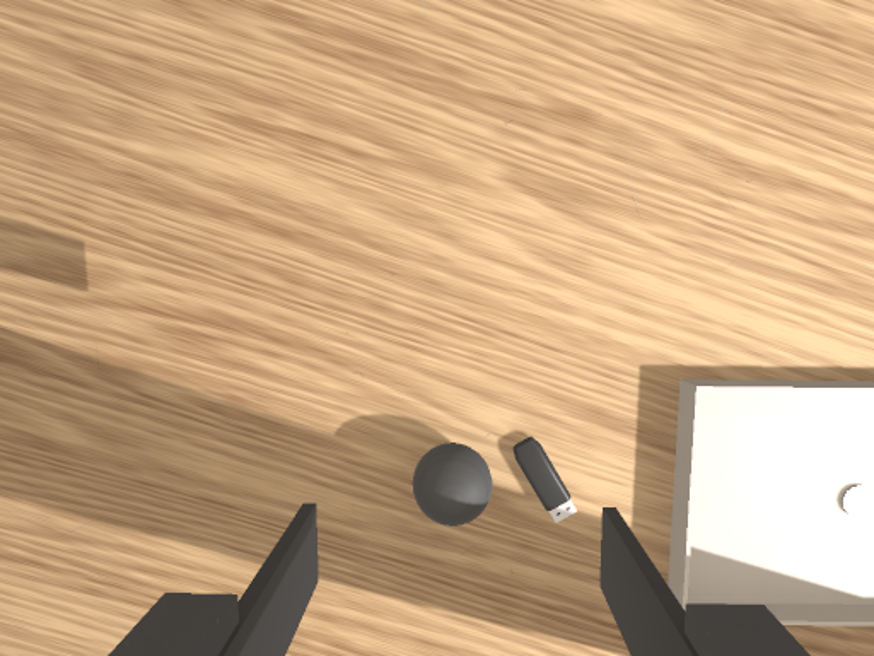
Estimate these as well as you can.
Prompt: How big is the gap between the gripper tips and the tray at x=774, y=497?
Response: ~247 mm

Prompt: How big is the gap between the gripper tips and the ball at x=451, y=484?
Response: ~115 mm

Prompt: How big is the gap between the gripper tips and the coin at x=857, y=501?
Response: ~283 mm

